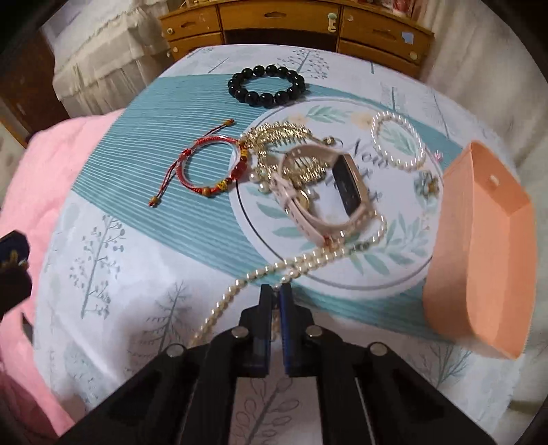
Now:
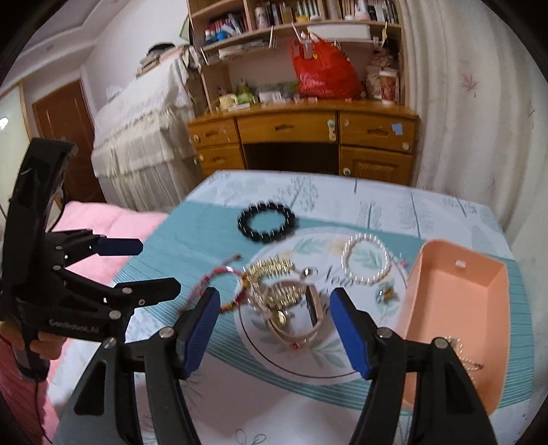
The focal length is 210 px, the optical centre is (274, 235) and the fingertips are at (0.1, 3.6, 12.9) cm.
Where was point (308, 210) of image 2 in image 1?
[320, 78]
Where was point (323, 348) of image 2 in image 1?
[360, 246]
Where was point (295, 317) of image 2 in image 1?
[320, 198]
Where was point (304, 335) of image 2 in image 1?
[342, 225]
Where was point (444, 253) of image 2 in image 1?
[482, 161]
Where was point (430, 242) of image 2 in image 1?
[474, 140]
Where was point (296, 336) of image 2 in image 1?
[331, 224]
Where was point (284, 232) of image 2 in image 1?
[292, 95]
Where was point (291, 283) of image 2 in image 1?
[315, 151]
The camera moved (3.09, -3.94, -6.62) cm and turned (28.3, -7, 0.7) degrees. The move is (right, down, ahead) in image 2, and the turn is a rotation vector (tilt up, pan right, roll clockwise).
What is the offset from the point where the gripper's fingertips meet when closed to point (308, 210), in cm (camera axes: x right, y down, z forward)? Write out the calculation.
Same point in image 1: (320, 78)
Lens distortion: too large to triangulate
Depth ≈ 33.7 cm
Right of the camera ≈ 5.5 cm
Down from the camera ≈ -4.2 cm
Offset = (right, down, depth) - fingertips = (5.5, -4.2, 33.7) - (0.1, 3.6, 12.9) = (5.4, -7.8, 20.8) cm
Would closing now pinch that exact spot? no
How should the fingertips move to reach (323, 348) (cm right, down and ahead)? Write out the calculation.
Same point in image 1: (360, 246)
Lens distortion: noticeable, but triangulation still works here
Corrected for the turn = (360, 246) rotated by (-28.3, 7, -0.7) degrees = (412, 366)
Shift in x = 412 - 323 = 89 px
Pixels from centre = 412 - 274 = 138 px
Depth = (focal length · move right - pixels from centre · move ahead) / shift = (210 · 3.09 - 138 · (-6.62)) / 89 = (648.9 - (-913.56)) / 89 = 1562.46 / 89 = 17.6 cm
Right of the camera ≈ 4.6 cm
Down from the camera ≈ 10.8 cm
Offset = (right, down, depth) - fingertips = (4.6, 10.8, 17.6) - (0.1, 3.6, 12.9) = (4.5, 7.2, 4.7) cm
Would closing now pinch that exact spot? no
